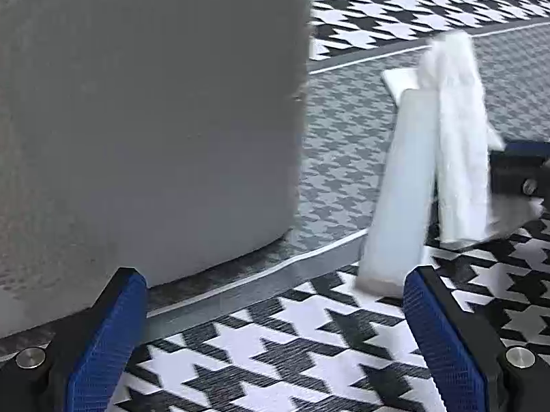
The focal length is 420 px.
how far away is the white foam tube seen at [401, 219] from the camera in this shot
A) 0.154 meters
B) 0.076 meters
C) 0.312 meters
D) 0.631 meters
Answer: A
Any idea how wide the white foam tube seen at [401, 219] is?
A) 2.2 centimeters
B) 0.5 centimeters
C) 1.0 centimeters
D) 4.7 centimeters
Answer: A
